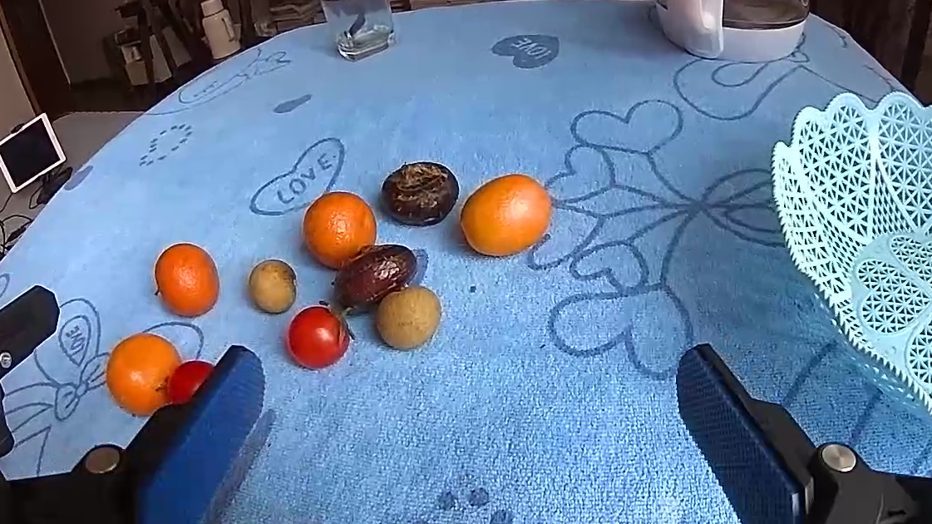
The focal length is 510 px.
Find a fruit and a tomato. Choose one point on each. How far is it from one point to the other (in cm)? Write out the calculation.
Fruit: pixel (505, 215), depth: about 23.6 cm
Tomato: pixel (315, 339), depth: about 20.4 cm
Offset in the image plane: about 9.7 cm
Depth offset = 23.6 - 20.4 = 3.2 cm
Straight-line distance = sqrt(offset in the image plane^2 + depth offset^2) = sqrt(9.7^2 + 3.2^2) = 10.2 cm
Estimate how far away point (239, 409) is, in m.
0.094
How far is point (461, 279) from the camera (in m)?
0.244
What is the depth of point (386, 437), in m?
0.182
